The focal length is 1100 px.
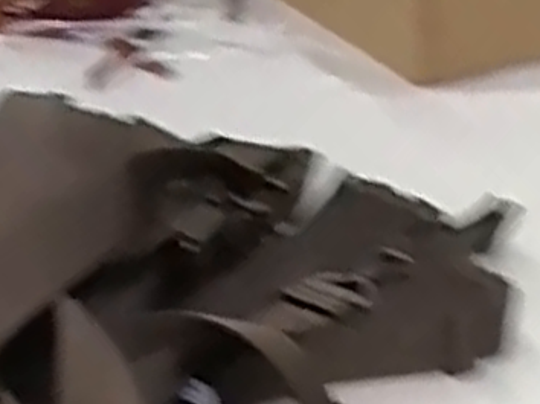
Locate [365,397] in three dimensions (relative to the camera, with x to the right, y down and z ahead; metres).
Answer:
(0.047, 0.097, 0.545)

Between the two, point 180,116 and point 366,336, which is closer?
point 366,336

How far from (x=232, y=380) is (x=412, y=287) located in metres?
0.11

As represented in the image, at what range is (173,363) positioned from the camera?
0.48m

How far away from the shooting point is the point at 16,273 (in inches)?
18.78

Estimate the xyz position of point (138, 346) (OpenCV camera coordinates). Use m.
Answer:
(-0.056, 0.062, 0.467)

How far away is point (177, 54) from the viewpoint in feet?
3.26

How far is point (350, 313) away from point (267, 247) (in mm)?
93

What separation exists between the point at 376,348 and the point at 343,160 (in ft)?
0.86

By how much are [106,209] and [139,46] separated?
532mm

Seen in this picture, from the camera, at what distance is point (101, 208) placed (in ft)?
1.61

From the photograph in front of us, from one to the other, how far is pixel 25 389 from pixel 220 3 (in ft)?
2.54

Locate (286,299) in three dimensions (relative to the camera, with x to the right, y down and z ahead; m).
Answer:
(0.008, 0.049, 0.550)

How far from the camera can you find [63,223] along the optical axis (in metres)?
0.48

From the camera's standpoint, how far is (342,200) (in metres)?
0.66

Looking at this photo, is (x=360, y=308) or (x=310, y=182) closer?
(x=360, y=308)

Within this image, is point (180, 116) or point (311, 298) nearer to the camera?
point (311, 298)

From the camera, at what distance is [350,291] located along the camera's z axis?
564 mm

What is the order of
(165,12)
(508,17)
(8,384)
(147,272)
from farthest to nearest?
(165,12), (508,17), (147,272), (8,384)

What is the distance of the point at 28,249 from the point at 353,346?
17.5 cm

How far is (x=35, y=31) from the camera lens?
42.47 inches

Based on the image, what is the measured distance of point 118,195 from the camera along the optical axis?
49.7 cm

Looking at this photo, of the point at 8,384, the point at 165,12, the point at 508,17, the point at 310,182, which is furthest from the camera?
the point at 165,12
